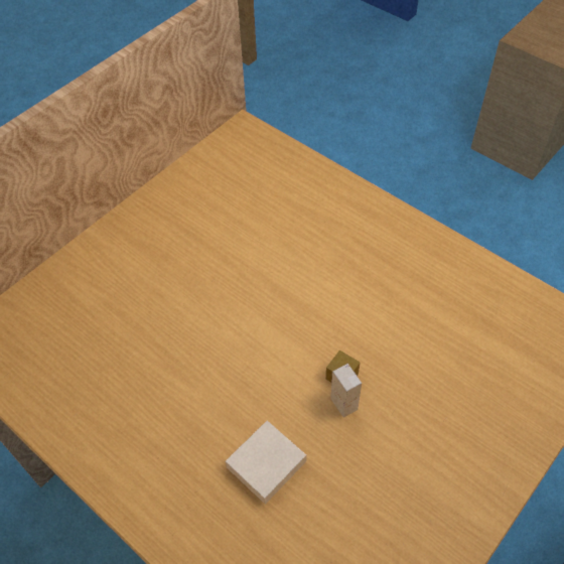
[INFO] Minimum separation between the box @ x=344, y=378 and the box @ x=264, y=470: 10 cm
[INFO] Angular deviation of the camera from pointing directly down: 36°
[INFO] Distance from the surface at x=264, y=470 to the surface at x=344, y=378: 19 cm
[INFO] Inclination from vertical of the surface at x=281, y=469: 89°
